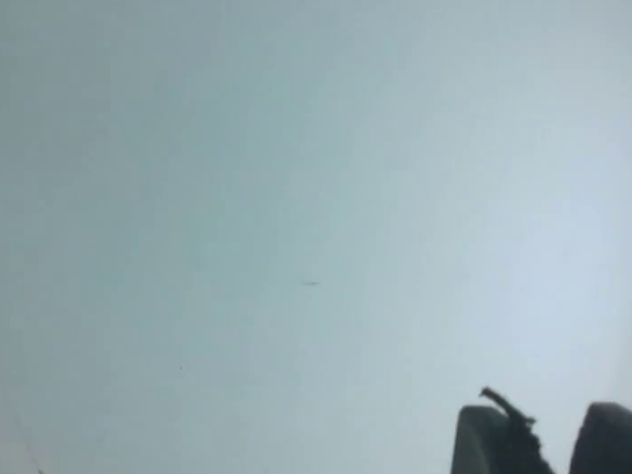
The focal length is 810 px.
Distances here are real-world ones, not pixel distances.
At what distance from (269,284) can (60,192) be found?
0.511ft

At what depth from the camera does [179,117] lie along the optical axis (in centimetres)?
49.1

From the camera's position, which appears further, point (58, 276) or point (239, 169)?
point (239, 169)

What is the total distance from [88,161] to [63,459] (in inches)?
7.49

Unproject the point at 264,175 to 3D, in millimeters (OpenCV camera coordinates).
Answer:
(-34, -40, 528)

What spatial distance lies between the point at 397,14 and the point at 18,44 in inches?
9.81

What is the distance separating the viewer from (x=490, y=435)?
10.5 cm

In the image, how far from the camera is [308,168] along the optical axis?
544mm

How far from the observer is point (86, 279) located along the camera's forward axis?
1.583ft

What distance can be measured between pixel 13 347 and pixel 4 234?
7.0 centimetres

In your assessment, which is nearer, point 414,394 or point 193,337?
point 193,337

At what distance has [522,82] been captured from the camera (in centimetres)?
61.8

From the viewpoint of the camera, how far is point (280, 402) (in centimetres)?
57.1

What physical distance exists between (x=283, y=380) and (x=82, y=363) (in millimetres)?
146

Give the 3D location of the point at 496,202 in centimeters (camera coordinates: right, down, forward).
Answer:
(13.5, -2.6, 63.1)

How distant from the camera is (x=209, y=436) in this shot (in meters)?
0.548

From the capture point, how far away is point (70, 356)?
487 millimetres

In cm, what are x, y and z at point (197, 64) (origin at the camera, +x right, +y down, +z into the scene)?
(-7.1, -10.5, 49.0)

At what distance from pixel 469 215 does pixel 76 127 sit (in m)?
0.301

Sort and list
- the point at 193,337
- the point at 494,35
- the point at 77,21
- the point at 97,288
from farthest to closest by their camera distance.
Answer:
the point at 494,35 > the point at 193,337 > the point at 97,288 > the point at 77,21

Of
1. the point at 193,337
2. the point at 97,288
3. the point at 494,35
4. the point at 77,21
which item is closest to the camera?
the point at 77,21

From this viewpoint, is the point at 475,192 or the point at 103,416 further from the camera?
the point at 475,192

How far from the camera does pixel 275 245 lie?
543mm
